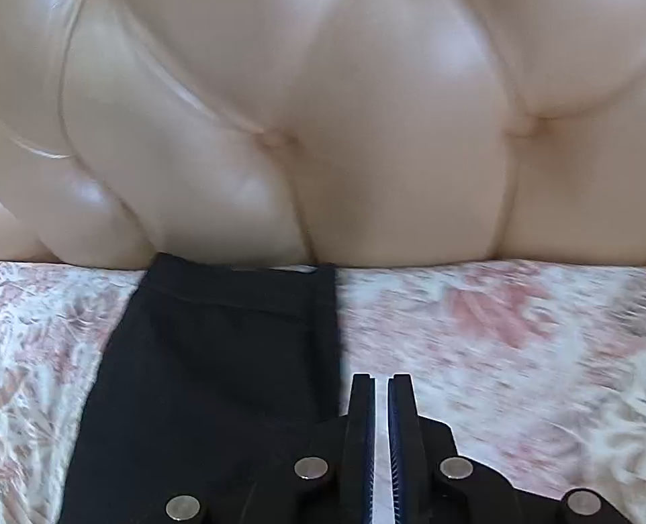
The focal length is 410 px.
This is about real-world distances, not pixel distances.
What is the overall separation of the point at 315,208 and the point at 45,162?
0.20 m

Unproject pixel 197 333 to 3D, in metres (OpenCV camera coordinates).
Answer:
(-0.074, 0.041, 0.232)

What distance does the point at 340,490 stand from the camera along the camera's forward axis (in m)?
0.07

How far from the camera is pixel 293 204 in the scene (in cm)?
25.3

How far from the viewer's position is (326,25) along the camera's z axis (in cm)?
15.2

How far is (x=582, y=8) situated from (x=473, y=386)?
19.0cm

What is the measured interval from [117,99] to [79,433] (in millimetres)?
206

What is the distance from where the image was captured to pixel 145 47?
16.5 cm

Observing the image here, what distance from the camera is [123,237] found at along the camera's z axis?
0.29 meters

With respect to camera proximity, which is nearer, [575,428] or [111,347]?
[575,428]

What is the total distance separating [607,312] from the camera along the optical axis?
0.21 m

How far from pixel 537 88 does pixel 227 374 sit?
0.697ft

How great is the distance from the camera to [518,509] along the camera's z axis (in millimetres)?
56

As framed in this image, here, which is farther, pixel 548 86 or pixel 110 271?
pixel 110 271

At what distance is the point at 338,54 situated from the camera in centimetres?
16.4

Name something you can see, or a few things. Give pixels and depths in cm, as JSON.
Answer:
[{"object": "floral cover", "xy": [516, 351], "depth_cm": 20.6}]

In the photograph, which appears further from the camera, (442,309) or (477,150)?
(442,309)

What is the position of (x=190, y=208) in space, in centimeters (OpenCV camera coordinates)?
(-8.7, -3.5, 25.9)
